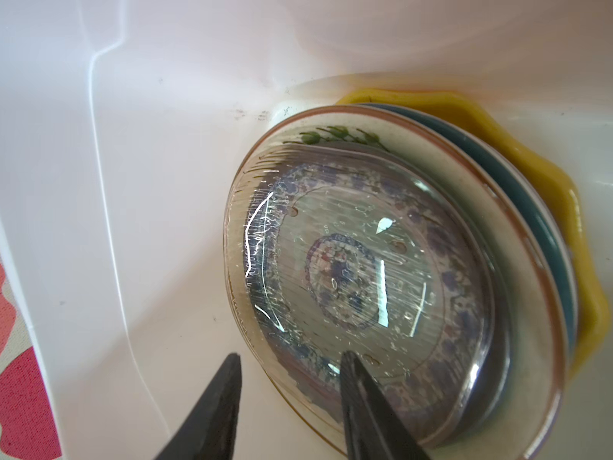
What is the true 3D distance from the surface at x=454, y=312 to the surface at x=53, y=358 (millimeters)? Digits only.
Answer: 236
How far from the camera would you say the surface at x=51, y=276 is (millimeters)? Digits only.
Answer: 147
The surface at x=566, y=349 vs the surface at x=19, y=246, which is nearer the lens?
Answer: surface at x=566, y=349
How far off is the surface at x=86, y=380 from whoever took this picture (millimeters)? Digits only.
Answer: 169
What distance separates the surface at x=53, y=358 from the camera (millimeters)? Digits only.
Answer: 159
